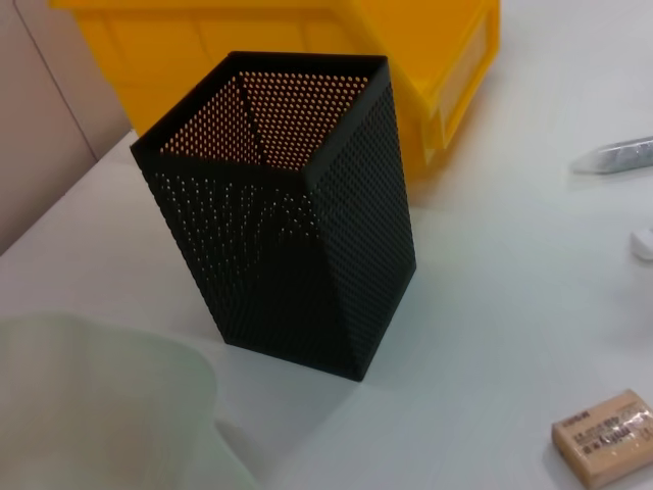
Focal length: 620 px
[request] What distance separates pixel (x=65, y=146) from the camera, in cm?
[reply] roughly 43 cm
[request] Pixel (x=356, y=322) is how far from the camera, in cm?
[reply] roughly 24 cm
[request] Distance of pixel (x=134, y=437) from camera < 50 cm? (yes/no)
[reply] yes
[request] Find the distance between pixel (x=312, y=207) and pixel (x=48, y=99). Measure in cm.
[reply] roughly 29 cm
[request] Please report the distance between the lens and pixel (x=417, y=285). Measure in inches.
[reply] roughly 11 in
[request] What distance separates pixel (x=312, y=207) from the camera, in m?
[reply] roughly 0.20 m
